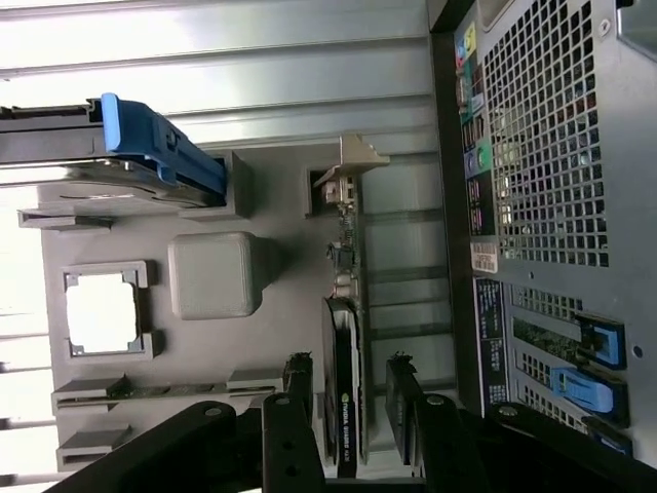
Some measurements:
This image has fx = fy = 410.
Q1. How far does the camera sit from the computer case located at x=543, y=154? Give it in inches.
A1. 6.8 inches

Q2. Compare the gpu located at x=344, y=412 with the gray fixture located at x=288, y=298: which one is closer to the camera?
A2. the gpu

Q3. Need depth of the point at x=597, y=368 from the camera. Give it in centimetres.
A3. 14.8 centimetres

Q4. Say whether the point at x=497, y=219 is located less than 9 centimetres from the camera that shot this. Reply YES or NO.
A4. NO

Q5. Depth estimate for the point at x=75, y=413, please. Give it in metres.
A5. 0.246 metres

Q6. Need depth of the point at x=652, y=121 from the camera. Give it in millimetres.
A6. 116 millimetres

